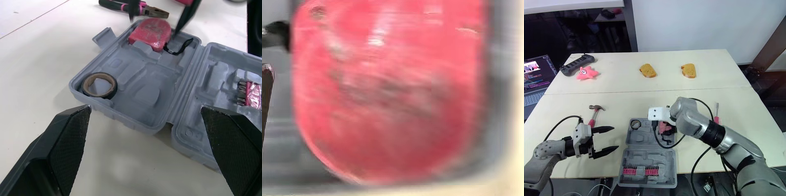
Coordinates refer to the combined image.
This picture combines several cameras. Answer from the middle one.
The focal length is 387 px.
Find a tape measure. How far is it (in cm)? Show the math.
Location: (388, 84)
Opposite edges: (292, 84), (483, 89)
Apparent size = √((483 − 292)² + (89 − 84)²) = 191 px
True size ≈ 5.5 cm
Distance = focal length × true size / apparent size = 387 × 5.5 / 191 = 11.1 cm
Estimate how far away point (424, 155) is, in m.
0.110
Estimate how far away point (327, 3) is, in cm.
11.0
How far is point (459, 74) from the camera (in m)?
0.112
